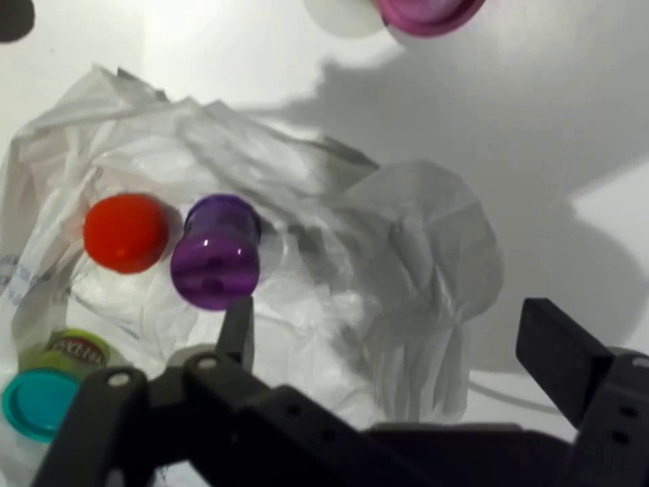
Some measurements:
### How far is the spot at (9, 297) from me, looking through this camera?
25.3 cm.

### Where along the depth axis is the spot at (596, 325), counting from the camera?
35.8 cm.

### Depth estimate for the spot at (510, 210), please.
31.4 cm.

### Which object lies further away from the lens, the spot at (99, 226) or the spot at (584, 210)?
The spot at (584, 210).

